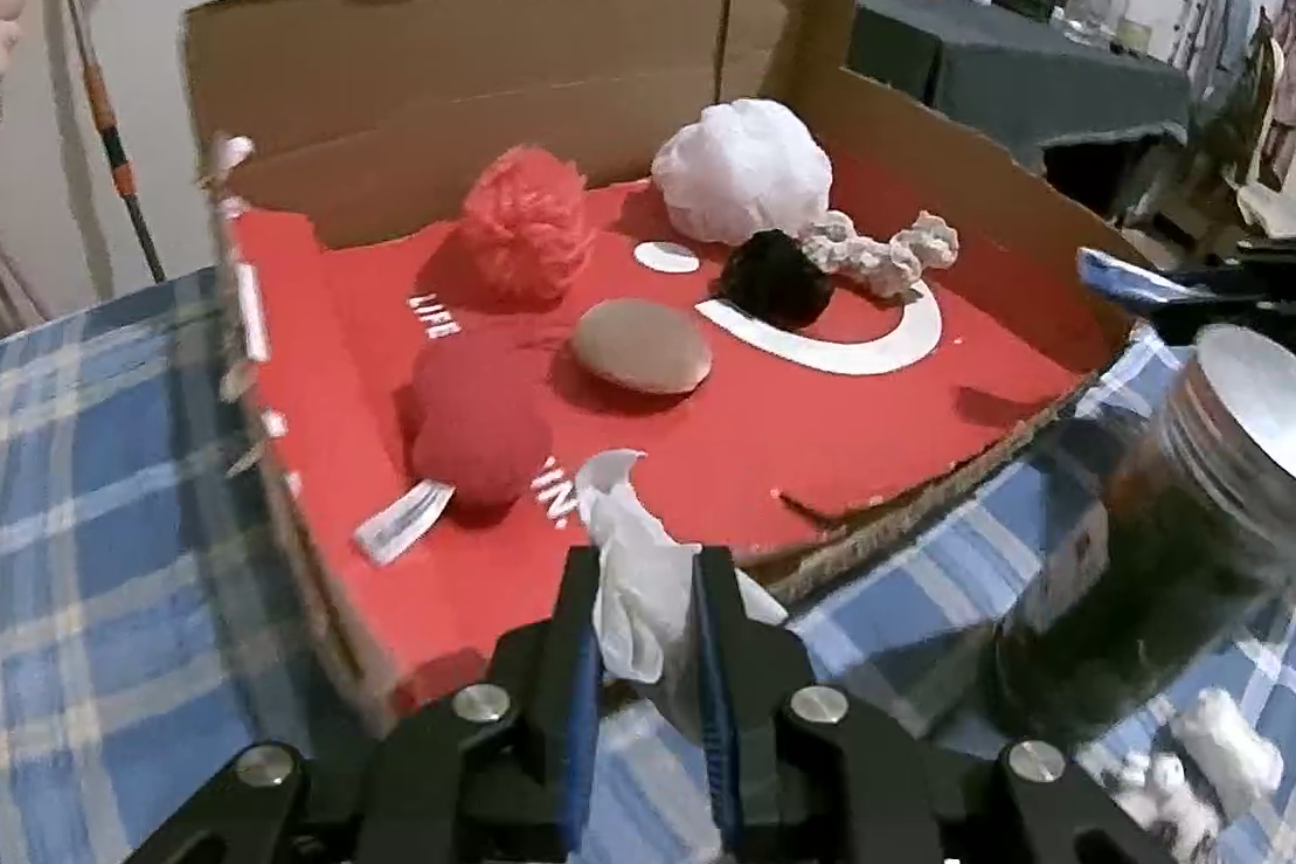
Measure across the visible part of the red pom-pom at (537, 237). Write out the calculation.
True size ≈ 5.7 cm
Endpoints: (464, 201), (585, 261)
Size in pixels = √((585 - 464)² + (261 - 201)²) = 135 px
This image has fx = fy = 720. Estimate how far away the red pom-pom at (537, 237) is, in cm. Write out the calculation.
Depth = focal length × true size / size in pixels = 720 × 5.7 / 135 = 30.4 cm
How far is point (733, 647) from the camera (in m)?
0.089
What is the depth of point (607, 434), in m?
0.255
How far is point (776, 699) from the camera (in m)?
0.079
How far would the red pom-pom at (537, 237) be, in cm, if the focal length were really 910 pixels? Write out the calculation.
Depth = focal length × true size / size in pixels = 910 × 5.7 / 135 = 38.4 cm
